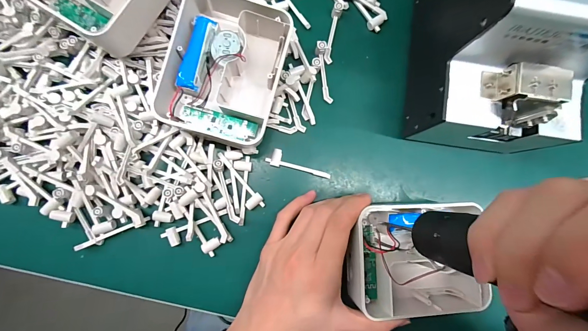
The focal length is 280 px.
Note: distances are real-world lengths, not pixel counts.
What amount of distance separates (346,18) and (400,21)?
62 mm

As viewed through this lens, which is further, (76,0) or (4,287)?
(4,287)

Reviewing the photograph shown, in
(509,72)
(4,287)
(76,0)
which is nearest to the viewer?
(509,72)

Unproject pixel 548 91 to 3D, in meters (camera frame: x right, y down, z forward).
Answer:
(0.198, -0.058, 0.216)

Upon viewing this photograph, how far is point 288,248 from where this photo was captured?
10.04 inches

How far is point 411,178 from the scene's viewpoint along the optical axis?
1.016 feet

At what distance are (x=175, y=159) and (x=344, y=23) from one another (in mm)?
241

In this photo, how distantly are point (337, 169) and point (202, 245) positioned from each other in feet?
0.52

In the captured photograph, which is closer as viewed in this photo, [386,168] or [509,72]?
[509,72]

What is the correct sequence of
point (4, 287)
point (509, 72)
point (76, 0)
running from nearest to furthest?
point (509, 72) → point (76, 0) → point (4, 287)

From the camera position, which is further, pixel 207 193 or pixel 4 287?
pixel 4 287

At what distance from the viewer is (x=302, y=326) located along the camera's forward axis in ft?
0.75

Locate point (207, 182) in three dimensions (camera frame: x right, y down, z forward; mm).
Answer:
(-85, 17, 273)

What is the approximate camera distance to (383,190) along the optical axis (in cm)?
30.6

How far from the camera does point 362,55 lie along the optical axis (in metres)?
0.32

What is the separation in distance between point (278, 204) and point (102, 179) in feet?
0.57

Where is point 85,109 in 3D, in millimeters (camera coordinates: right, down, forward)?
(-207, -56, 276)

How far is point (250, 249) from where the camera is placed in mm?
290

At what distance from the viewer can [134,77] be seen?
280 mm

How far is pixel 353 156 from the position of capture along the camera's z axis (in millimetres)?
307

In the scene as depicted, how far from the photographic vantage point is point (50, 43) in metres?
0.28

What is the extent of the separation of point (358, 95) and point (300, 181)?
118 mm

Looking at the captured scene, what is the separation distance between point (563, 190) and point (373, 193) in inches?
7.91
